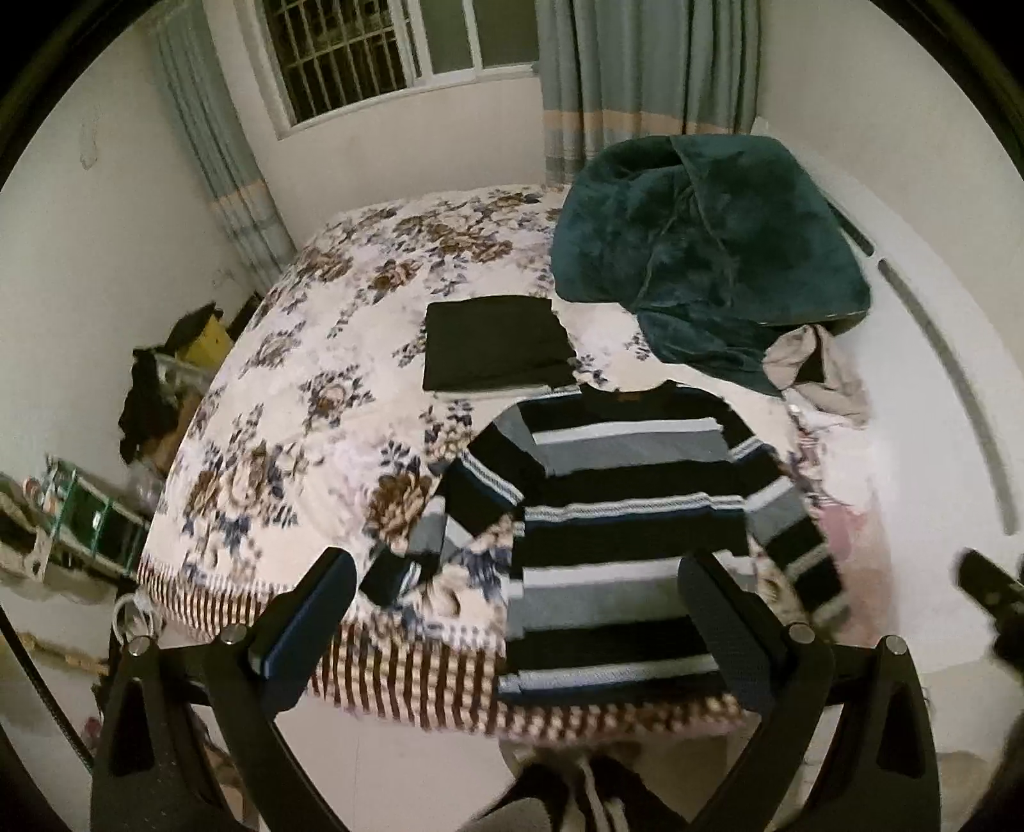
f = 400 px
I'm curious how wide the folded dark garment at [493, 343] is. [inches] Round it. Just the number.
12
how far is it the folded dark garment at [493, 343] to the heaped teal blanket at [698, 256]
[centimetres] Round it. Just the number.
57
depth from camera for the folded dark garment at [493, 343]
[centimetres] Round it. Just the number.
80
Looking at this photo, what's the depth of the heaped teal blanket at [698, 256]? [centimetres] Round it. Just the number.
84
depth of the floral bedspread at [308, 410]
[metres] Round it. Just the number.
0.84
